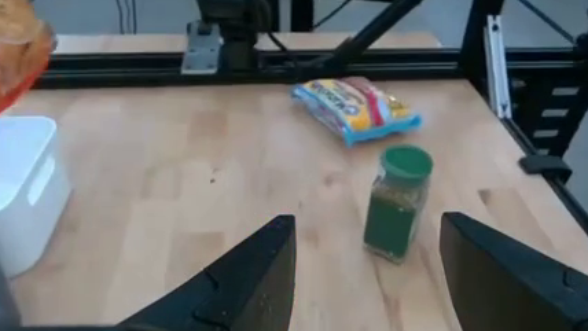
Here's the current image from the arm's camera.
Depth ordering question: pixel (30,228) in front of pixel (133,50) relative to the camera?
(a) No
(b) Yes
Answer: (b)
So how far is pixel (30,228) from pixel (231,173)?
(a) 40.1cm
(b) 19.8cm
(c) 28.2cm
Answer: (b)
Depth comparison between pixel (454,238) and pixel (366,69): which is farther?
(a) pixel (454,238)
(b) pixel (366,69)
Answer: (b)
